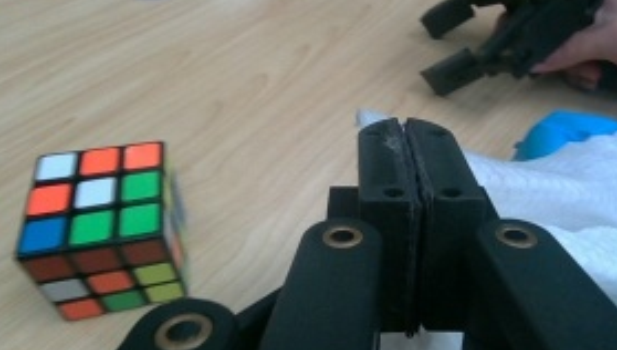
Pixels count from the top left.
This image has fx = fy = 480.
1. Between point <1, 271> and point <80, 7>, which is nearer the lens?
point <1, 271>
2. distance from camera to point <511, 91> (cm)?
34.8
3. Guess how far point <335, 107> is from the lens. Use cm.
33.7
